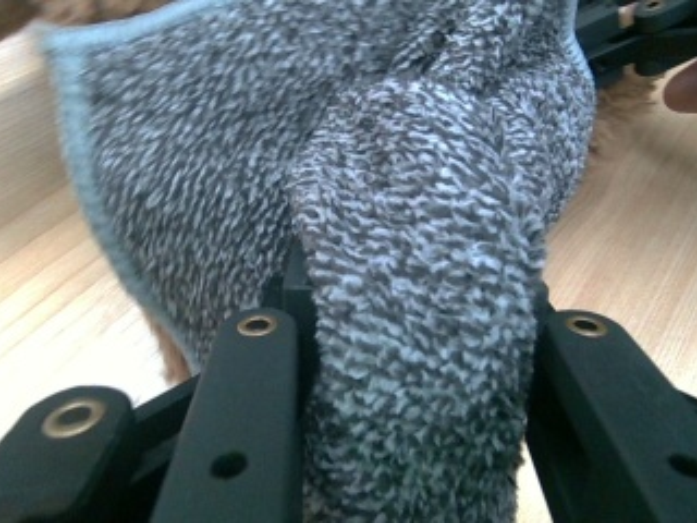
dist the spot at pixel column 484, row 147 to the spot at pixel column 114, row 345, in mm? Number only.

129

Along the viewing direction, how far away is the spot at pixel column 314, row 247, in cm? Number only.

8.2

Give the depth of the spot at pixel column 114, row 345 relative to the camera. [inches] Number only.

6.0

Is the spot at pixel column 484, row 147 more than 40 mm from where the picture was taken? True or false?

True

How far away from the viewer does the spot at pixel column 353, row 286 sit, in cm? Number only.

7.7

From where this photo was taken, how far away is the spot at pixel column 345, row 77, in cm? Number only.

11.9

